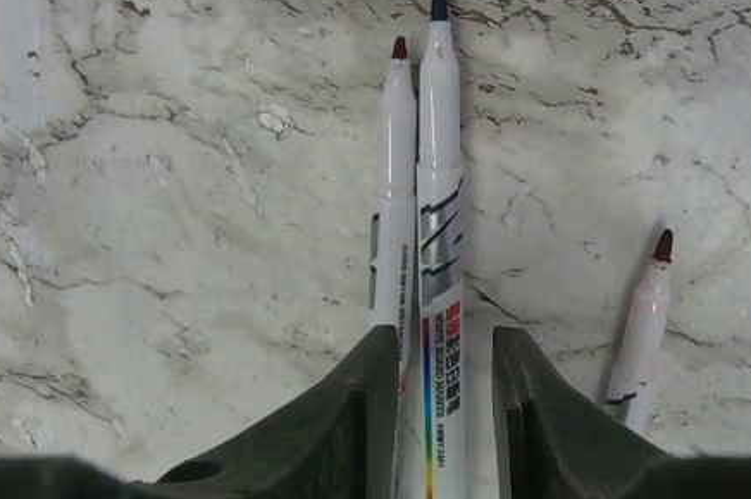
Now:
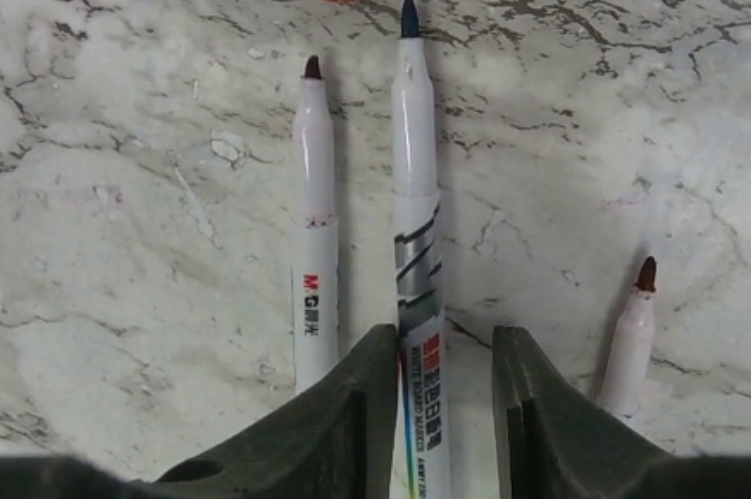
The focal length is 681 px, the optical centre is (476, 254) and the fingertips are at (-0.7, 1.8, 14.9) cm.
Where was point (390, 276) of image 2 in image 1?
[415, 245]
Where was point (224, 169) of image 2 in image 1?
[270, 140]
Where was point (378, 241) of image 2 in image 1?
[406, 212]
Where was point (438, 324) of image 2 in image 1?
[459, 292]
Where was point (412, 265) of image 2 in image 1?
[436, 236]
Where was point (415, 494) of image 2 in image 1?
[433, 460]
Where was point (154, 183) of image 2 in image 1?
[203, 152]
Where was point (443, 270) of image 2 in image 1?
[466, 240]
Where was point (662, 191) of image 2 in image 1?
[680, 167]
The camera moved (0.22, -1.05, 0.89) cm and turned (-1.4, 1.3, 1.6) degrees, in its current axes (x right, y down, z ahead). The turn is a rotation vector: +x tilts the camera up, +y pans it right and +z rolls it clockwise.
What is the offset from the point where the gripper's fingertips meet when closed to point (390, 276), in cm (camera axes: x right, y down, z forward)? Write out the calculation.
In image 1: (415, 245)
Lens distortion: small
Without the rotation = (415, 245) rotated by (1.4, -1.3, -1.6) degrees = (399, 230)
Parallax in y = 230 - 276 = -46 px
Pixels from centre = 230 - 254 = -24 px
Depth = (focal length · move down - pixels from centre · move ahead) / parallax = (681 · (-1.05) - (-24) · 0.89) / (-46) = (-715.05 - (-21.36)) / (-46) = -693.69 / (-46) = 15.1 cm
Right of the camera = (x - centre x) · depth / focal length = (390 - 476) · 15.1 / 681 = -1.9 cm
Down from the camera = (y - centre y) · depth / focal length = (276 - 254) · 15.1 / 681 = 0.5 cm
From the fingertips = (right, down, depth) - fingertips = (-1.9, 0.5, 15.1) - (-0.7, 1.8, 14.9) = (-1.2, -1.3, 0.2) cm
Is that point where the fingertips would close? maybe
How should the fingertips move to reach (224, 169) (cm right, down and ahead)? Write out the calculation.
In image 1: (270, 140)
Lens distortion: small
Without the rotation = (270, 140) rotated by (1.4, -1.3, -1.6) degrees = (249, 128)
Parallax in y = 128 - 169 = -41 px
Pixels from centre = 128 - 254 = -126 px
Depth = (focal length · move down - pixels from centre · move ahead) / parallax = (681 · (-1.05) - (-126) · 0.89) / (-41) = (-715.05 - (-112.14)) / (-41) = -602.91 / (-41) = 14.7 cm
Right of the camera = (x - centre x) · depth / focal length = (224 - 476) · 14.7 / 681 = -5.4 cm
Down from the camera = (y - centre y) · depth / focal length = (169 - 254) · 14.7 / 681 = -1.8 cm
From the fingertips = (right, down, depth) - fingertips = (-5.4, -1.8, 14.7) - (-0.7, 1.8, 14.9) = (-4.7, -3.6, -0.2) cm
Is that point where the fingertips would close? no
